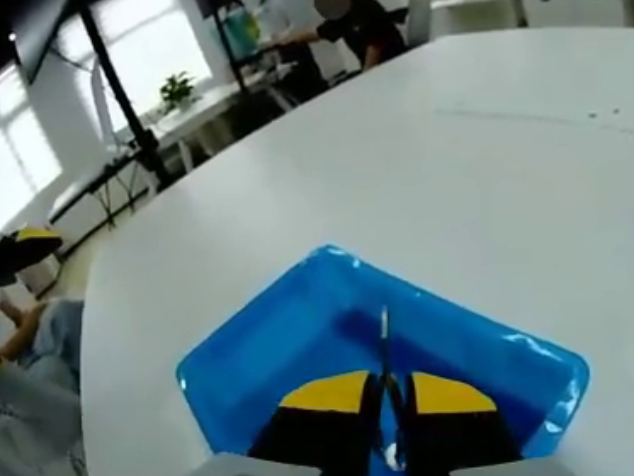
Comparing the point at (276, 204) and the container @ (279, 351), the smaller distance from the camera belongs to the container @ (279, 351).
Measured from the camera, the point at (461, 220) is 0.267 m away.
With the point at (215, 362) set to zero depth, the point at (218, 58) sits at 3.683 m.
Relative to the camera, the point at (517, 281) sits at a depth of 0.198 m.
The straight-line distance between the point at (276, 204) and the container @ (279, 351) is 0.240 m.
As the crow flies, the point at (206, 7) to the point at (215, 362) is 2.016 m.
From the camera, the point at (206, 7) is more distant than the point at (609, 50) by 1.197 m.
